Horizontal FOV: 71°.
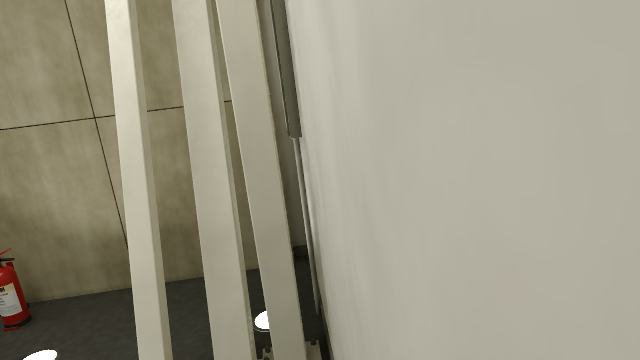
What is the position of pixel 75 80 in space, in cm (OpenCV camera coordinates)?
(-152.2, -61.9, 277.9)

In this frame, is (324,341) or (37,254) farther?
(37,254)

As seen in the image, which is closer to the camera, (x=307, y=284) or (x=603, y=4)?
(x=603, y=4)

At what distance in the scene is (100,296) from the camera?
10.188 feet

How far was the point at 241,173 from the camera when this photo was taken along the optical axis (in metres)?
3.04

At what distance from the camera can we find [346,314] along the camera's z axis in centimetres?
107.2

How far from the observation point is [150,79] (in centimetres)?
282.3

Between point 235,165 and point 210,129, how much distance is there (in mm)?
929

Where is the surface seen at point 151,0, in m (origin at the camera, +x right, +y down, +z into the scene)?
(-1.022, -1.088, 2.706)

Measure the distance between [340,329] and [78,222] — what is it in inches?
93.42

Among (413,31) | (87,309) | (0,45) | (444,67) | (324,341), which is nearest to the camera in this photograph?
(444,67)

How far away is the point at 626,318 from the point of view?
131mm

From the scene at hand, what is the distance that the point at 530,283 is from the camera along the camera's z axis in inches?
7.21

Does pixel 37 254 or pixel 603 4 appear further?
pixel 37 254

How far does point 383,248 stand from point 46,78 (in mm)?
2956

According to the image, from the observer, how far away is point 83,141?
2878mm

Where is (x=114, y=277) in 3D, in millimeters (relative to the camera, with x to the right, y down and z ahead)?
(-1445, 685, 3138)

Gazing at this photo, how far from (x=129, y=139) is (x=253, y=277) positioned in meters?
1.59

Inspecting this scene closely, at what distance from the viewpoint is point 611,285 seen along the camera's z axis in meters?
0.14

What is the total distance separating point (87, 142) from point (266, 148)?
5.390 ft

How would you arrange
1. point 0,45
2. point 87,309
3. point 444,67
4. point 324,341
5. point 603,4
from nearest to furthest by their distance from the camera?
point 603,4 < point 444,67 < point 324,341 < point 0,45 < point 87,309

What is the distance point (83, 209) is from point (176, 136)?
807mm

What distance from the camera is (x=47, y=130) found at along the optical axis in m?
2.84
